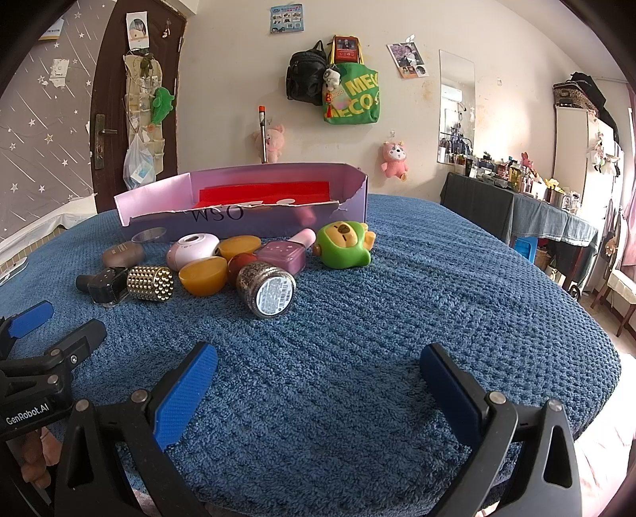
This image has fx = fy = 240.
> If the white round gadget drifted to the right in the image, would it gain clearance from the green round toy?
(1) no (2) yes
(1)
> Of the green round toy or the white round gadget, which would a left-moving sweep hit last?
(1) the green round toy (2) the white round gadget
(2)
